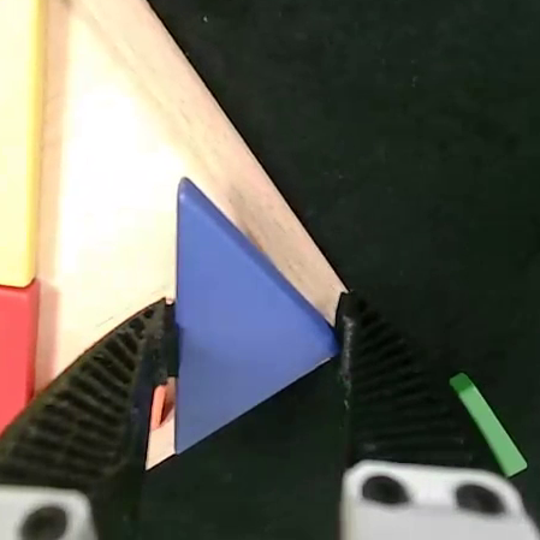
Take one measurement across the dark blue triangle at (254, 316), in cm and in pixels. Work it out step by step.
Physical size ≈ 3.5 cm
Opposite edges: (174, 316), (322, 316)
Size in the image = 322 − 174 = 148 px
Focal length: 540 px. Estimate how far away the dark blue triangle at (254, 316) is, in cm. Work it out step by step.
Depth = focal length × physical size / size in the image = 540 × 3.5 / 148 = 12.8 cm
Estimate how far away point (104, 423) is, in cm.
9.2
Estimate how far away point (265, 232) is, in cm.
13.9
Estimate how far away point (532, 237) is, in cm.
14.7
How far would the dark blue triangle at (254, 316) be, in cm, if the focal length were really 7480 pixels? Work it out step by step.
Depth = focal length × physical size / size in the image = 7480 × 3.5 / 148 = 176.9 cm
